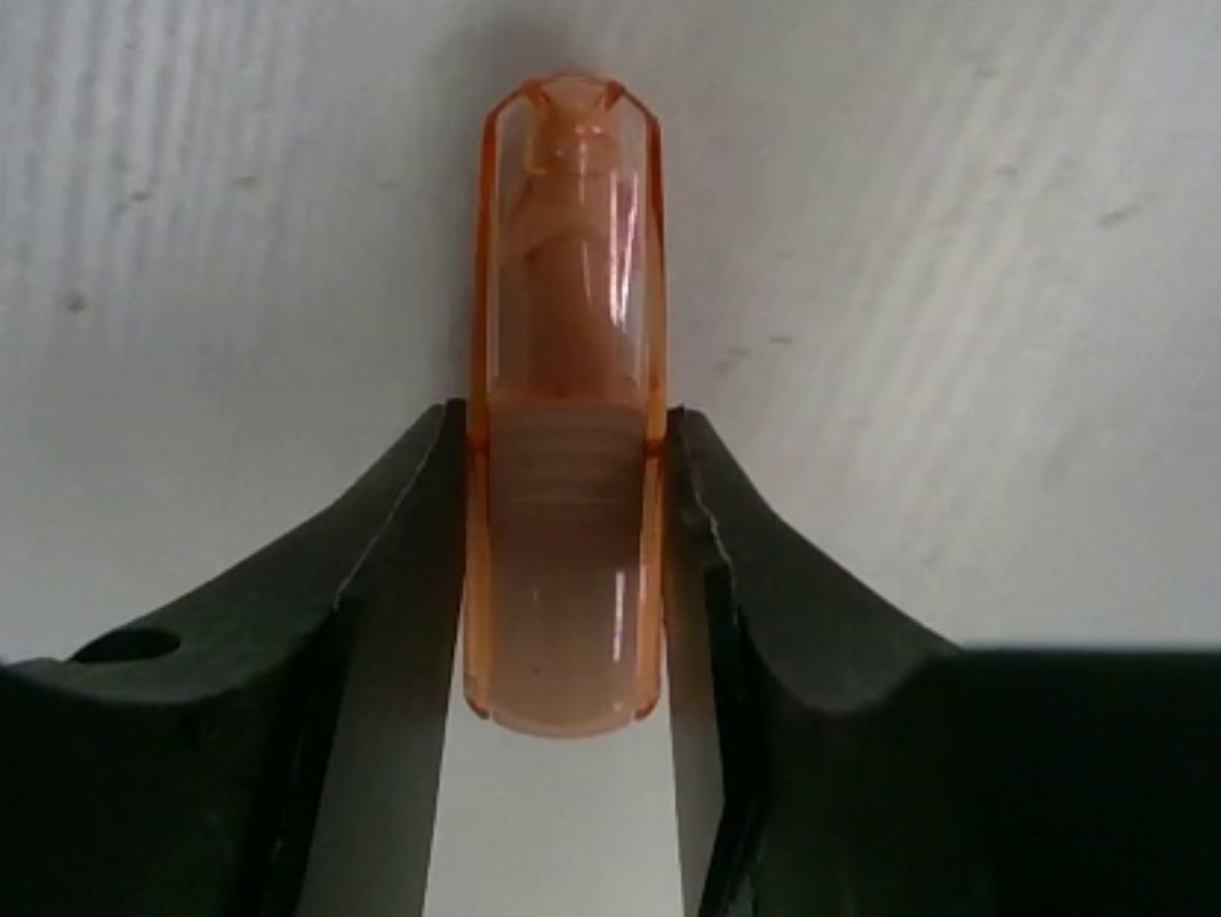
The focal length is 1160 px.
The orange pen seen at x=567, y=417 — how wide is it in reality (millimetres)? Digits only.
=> 24
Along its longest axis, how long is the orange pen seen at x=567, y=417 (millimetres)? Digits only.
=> 83
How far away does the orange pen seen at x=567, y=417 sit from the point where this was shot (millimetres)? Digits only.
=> 135
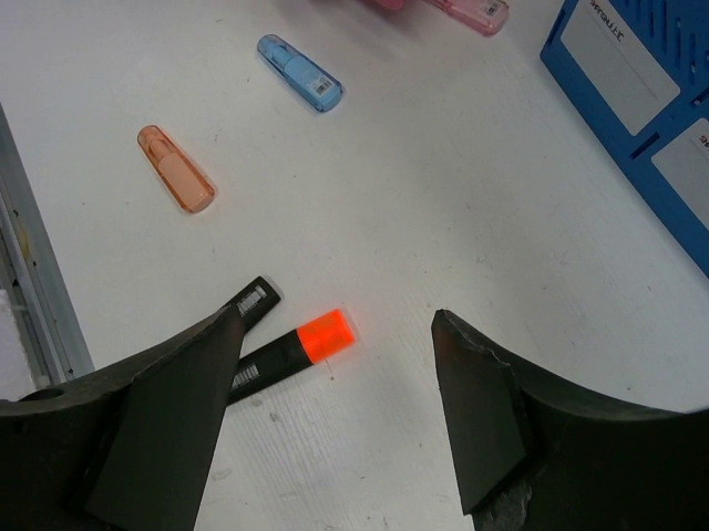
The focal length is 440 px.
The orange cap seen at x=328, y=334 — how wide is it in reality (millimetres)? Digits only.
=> 32
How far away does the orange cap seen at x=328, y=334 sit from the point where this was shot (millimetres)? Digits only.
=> 290
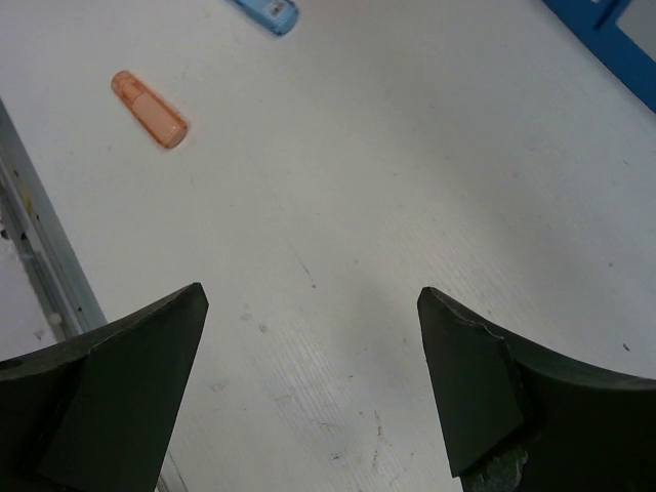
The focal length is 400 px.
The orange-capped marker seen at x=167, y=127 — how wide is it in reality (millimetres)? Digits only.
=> 23
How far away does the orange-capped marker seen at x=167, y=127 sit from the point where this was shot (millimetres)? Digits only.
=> 313
